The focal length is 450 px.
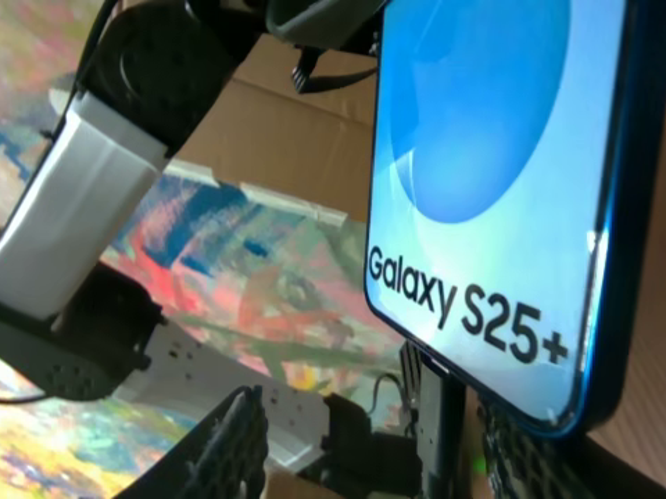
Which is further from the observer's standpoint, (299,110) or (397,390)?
(299,110)

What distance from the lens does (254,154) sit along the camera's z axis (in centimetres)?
91.3

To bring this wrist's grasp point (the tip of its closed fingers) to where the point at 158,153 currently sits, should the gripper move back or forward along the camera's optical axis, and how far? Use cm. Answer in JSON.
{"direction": "forward", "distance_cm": 15.5}

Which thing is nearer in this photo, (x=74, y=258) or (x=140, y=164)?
(x=140, y=164)

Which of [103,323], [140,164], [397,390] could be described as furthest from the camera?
[397,390]

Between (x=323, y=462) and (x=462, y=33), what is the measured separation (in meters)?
0.44

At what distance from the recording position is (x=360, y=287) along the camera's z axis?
3.586 feet

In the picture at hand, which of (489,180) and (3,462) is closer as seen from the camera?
(489,180)

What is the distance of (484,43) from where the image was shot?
0.07 m

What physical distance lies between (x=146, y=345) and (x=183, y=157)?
61.9 centimetres

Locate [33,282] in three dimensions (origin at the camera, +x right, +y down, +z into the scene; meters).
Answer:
(-0.193, 0.021, 0.301)

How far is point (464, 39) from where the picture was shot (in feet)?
0.25

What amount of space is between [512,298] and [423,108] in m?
0.04

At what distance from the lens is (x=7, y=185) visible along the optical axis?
3.226ft

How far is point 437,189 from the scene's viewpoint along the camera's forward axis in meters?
0.09

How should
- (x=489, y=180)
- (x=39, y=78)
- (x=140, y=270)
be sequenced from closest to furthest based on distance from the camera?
(x=489, y=180) < (x=39, y=78) < (x=140, y=270)

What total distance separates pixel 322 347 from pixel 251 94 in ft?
2.21

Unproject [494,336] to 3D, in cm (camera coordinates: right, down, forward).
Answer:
(2.5, 1.3, 6.9)

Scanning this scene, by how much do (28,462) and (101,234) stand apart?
185.3cm

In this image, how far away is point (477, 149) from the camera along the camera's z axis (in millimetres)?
73

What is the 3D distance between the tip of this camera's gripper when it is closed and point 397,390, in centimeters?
55.2

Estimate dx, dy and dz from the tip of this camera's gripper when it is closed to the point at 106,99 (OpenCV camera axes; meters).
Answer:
(-0.120, -0.111, 0.139)

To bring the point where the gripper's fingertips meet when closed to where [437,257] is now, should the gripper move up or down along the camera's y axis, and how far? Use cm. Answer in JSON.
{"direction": "up", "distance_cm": 3.3}

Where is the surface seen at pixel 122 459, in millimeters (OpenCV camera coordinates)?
(-744, 747, 1636)

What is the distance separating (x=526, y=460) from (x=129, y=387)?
1.174 ft

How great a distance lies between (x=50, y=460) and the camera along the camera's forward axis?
1.66 m

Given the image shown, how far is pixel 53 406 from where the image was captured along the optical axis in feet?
4.88
